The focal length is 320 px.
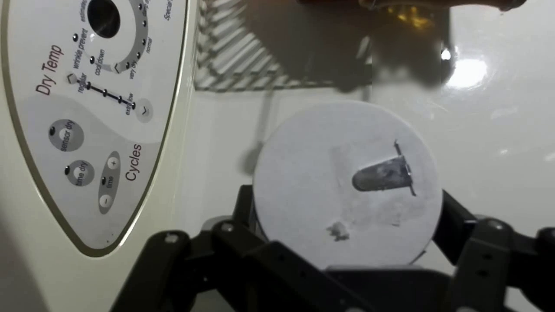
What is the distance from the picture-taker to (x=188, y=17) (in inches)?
13.31

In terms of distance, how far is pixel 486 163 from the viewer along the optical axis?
0.31m

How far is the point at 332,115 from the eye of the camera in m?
0.16

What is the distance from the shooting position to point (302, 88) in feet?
1.12

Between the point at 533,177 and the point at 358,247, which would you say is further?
the point at 533,177

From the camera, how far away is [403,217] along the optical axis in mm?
140

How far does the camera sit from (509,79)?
0.33 m

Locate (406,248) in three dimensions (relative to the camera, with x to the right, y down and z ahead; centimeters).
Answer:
(5.4, 3.9, 13.6)

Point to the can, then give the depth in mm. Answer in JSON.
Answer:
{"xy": [342, 179], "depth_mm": 148}

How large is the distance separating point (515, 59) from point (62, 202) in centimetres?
43.8

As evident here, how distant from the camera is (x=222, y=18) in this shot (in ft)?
1.21

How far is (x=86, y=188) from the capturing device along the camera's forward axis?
24.2 centimetres

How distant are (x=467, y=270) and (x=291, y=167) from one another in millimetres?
84

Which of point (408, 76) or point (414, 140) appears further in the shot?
point (408, 76)

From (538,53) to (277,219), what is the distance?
0.36m

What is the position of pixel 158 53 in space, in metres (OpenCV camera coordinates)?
(-0.115, -0.099, 0.301)

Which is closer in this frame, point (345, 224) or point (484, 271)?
point (484, 271)

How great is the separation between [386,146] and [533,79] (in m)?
0.28
